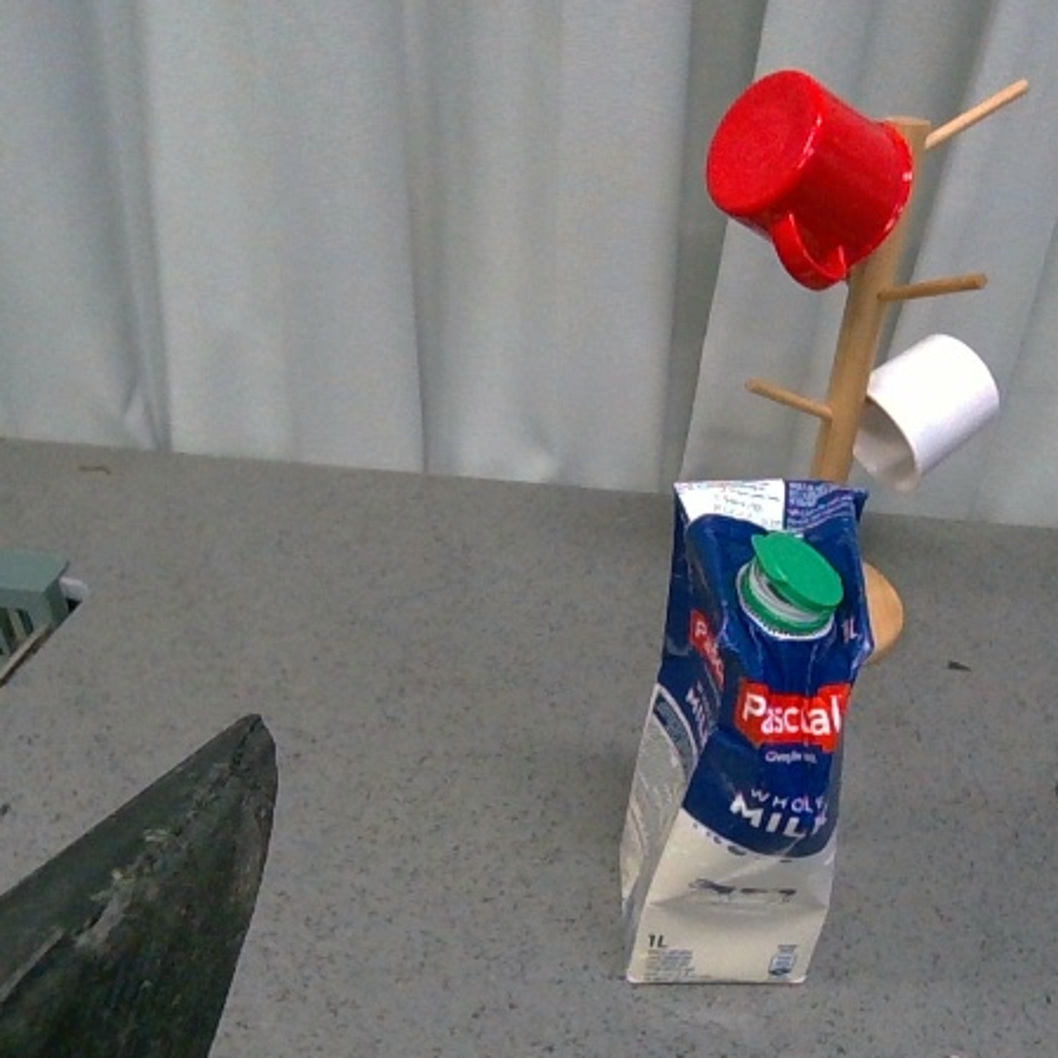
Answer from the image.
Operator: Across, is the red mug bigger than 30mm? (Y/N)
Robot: Y
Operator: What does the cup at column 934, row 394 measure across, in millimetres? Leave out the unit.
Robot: 87
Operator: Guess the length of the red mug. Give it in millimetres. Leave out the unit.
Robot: 91
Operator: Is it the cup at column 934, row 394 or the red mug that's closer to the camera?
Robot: red mug
